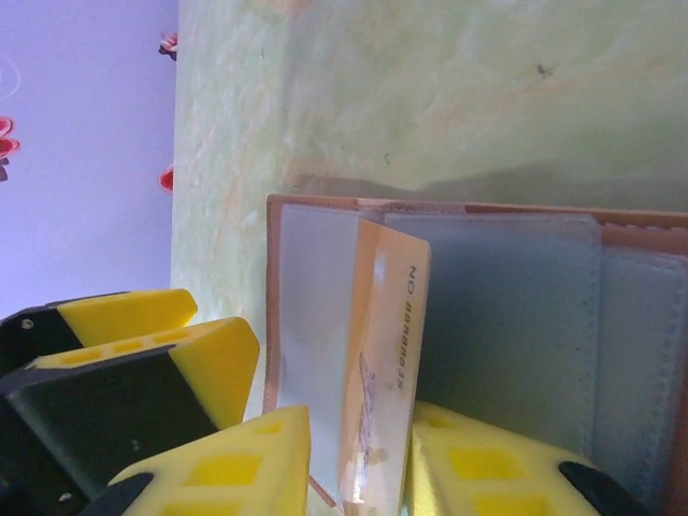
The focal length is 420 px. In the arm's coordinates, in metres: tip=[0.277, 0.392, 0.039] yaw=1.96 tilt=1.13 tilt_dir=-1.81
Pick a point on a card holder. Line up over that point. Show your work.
Card holder: pixel (510, 355)
Spot straight below the gripper: (364, 421)
Offset right in the picture ≈ 0.024 m
Offset up in the picture ≈ 0.015 m
Picture right, in the arm's axes = (cos(yaw), sin(yaw)) = (cos(1.96), sin(1.96)) = (-0.379, 0.925)
Picture up, in the arm's axes = (-sin(yaw), cos(yaw)) = (-0.925, -0.379)
Move = offset right · picture right + offset up · picture up = 0.024 · (-0.379, 0.925) + 0.015 · (-0.925, -0.379) = (-0.023, 0.017) m
Goal = tip + move = (0.277, 0.392) + (-0.023, 0.017) = (0.254, 0.409) m
Length of the move = √((-0.023)² + 0.017²) = 0.029 m
Lined up before moving (within 0.02 m)? 0.029 ≥ 0.02, so no
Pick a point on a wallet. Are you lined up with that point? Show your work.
Wallet: pixel (541, 325)
Spot straight below the gripper: (364, 421)
Offset right in the picture ≈ 0.032 m
Offset up in the picture ≈ 0.022 m
Picture right, in the arm's axes = (cos(yaw), sin(yaw)) = (cos(1.96), sin(1.96)) = (-0.379, 0.925)
Picture up, in the arm's axes = (-sin(yaw), cos(yaw)) = (-0.925, -0.379)
Move = offset right · picture right + offset up · picture up = 0.032 · (-0.379, 0.925) + 0.022 · (-0.925, -0.379) = (-0.032, 0.021) m
Goal = tip + move = (0.277, 0.392) + (-0.032, 0.021) = (0.245, 0.413) m
Length of the move = √((-0.032)² + 0.021²) = 0.038 m
Lined up (within 0.02 m)? 0.038 ≥ 0.02, so no
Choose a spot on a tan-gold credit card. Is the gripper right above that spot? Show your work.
Tan-gold credit card: pixel (392, 260)
Spot straight below the gripper: (364, 421)
Offset right in the picture ≈ 0.016 m
Offset up in the picture ≈ 0.034 m
Picture right, in the arm's axes = (cos(yaw), sin(yaw)) = (cos(1.96), sin(1.96)) = (-0.379, 0.925)
Picture up, in the arm's axes = (-sin(yaw), cos(yaw)) = (-0.925, -0.379)
Move = offset right · picture right + offset up · picture up = 0.016 · (-0.379, 0.925) + 0.034 · (-0.925, -0.379) = (-0.038, 0.002) m
Goal = tip + move = (0.277, 0.392) + (-0.038, 0.002) = (0.239, 0.394) m
Length of the move = √((-0.038)² + 0.002²) = 0.038 m
Lined up (within 0.02 m)? 0.038 ≥ 0.02, so no
